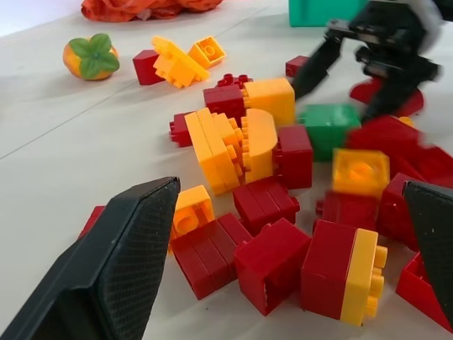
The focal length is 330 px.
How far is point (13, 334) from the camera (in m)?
0.051
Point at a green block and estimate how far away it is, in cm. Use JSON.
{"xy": [328, 123], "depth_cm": 23.5}
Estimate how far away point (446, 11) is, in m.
0.250
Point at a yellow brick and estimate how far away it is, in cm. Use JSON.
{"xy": [365, 282], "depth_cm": 13.5}
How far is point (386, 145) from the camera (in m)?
0.216
